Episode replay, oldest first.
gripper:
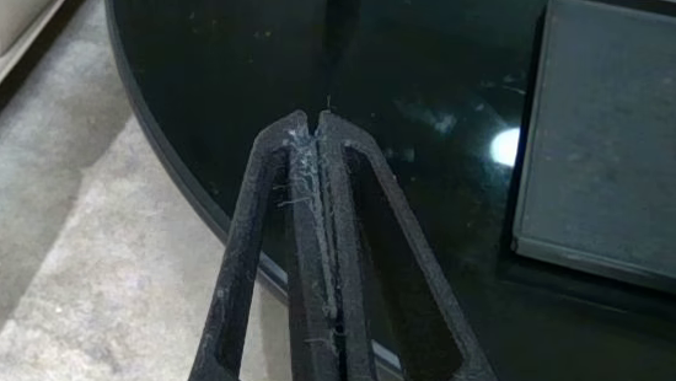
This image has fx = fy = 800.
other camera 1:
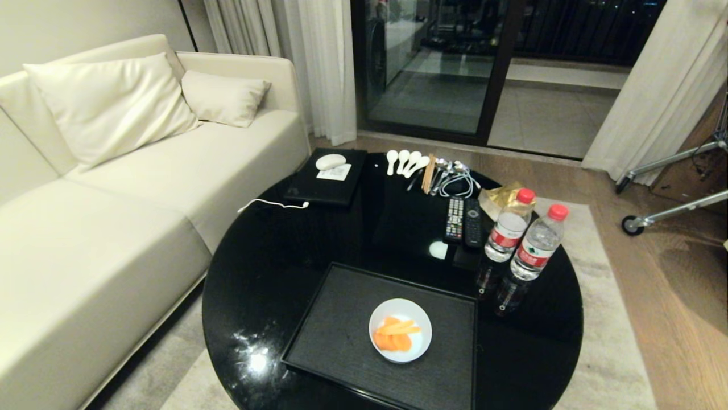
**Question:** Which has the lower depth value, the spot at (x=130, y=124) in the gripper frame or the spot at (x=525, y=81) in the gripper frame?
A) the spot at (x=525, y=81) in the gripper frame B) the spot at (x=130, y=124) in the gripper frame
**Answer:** A)

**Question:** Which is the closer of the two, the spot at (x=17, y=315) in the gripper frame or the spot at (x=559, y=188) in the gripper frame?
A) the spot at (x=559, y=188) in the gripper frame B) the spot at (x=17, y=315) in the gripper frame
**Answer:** A)

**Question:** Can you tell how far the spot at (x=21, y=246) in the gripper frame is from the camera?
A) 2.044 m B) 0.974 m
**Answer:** B)

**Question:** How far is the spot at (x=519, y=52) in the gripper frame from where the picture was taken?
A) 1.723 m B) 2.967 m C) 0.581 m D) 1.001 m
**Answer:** C)

